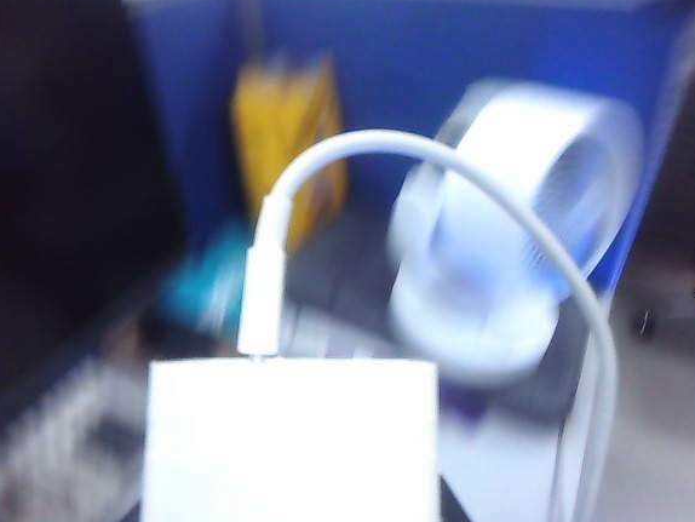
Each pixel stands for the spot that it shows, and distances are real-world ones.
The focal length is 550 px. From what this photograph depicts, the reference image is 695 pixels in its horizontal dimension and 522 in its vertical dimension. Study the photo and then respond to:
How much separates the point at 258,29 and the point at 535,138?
0.54 metres

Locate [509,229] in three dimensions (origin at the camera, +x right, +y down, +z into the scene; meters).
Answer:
(0.145, -0.028, 0.492)

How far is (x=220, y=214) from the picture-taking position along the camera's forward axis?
911 millimetres

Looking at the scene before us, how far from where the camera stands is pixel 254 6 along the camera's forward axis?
2.782 feet

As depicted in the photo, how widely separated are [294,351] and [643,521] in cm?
115.9

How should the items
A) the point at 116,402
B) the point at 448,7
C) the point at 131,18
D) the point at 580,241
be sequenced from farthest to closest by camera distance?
the point at 448,7 → the point at 116,402 → the point at 580,241 → the point at 131,18

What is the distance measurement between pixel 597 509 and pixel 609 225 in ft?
3.51

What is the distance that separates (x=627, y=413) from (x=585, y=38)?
127.9cm

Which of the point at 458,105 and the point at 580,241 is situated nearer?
the point at 580,241

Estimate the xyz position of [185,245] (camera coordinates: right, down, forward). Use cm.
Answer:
(-18.8, -1.8, 64.5)

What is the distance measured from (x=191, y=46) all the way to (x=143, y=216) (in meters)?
0.32

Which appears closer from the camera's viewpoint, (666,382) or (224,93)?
(224,93)

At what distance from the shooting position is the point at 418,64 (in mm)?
772

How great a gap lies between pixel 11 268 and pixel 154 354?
283 millimetres

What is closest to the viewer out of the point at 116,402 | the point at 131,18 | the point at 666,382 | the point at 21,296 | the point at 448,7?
the point at 21,296

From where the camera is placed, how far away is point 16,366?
1.509ft

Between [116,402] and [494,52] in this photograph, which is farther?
[494,52]

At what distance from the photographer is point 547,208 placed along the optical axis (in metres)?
0.51

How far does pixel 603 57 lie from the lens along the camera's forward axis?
2.188 feet

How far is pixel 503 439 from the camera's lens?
646mm

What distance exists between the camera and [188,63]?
0.76 metres

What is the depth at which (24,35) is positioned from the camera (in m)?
0.40

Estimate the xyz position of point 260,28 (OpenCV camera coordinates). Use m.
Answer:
(-0.135, -0.362, 0.862)
